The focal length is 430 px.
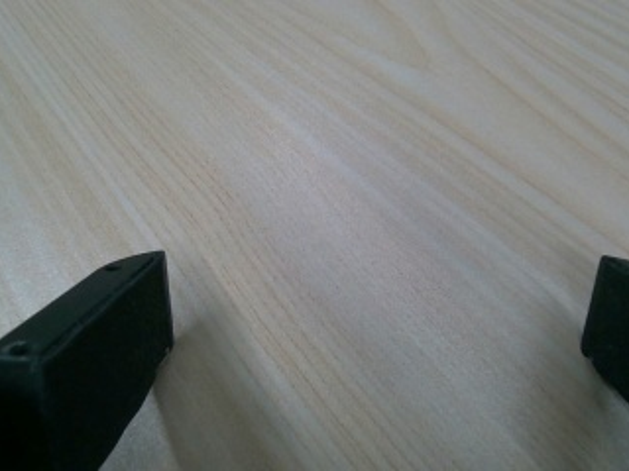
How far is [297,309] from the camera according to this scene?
102 mm

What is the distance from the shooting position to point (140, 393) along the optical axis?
0.242 ft

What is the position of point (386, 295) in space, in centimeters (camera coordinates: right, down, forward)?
(1.7, 1.4, 10.2)

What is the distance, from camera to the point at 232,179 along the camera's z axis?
0.394 ft

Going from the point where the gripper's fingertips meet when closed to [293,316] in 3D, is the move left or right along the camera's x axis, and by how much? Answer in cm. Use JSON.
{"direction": "left", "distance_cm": 1.9}

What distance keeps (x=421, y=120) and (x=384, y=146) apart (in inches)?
0.59

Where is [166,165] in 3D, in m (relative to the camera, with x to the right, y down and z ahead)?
(-0.042, -0.020, 0.123)

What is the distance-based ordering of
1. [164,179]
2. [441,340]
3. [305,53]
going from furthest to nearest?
1. [305,53]
2. [164,179]
3. [441,340]

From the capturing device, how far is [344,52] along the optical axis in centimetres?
14.1

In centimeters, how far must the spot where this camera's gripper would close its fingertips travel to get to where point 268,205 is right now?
3.0

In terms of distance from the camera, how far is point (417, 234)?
0.109 m

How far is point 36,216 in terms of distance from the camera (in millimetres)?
118

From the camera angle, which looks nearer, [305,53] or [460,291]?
[460,291]

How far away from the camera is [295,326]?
0.100 m

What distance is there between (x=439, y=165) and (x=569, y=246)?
0.039m

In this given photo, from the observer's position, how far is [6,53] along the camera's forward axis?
0.487ft

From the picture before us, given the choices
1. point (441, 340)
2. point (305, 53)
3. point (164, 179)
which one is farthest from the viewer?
point (305, 53)

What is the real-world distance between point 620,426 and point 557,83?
100 mm

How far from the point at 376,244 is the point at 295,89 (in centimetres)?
5.9

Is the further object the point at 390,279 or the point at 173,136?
the point at 173,136

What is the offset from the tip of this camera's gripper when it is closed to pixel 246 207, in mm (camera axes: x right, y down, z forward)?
(-32, -14, 4)

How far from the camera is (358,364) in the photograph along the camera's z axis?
9.5cm

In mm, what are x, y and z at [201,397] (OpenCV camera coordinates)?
(-25, 35, 94)

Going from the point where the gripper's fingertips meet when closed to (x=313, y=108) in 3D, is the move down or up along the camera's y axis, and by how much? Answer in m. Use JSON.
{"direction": "up", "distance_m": 0.045}

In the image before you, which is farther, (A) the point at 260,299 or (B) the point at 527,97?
(B) the point at 527,97

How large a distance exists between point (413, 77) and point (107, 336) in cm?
11.5

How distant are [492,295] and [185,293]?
7.4 centimetres
